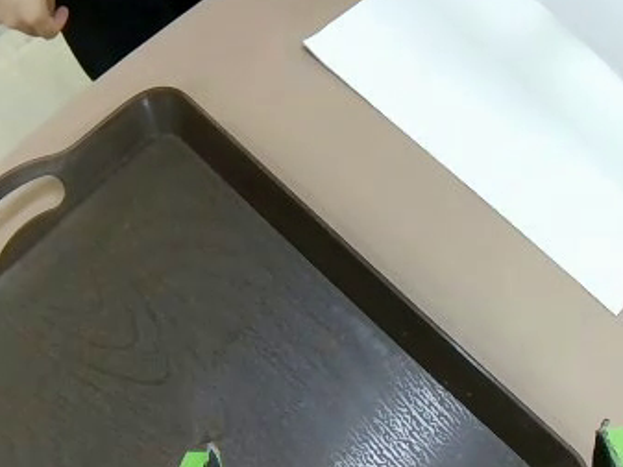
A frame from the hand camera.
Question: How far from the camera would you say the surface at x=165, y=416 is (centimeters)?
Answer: ~38.7 cm

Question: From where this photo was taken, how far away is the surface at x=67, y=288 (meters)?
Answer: ~0.418 m

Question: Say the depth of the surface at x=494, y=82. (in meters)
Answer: ~0.478 m

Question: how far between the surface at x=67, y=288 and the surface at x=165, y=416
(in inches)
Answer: ~4.2 in

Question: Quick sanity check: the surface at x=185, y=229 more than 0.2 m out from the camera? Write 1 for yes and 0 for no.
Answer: 1

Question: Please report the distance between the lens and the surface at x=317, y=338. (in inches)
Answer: ~15.9 in

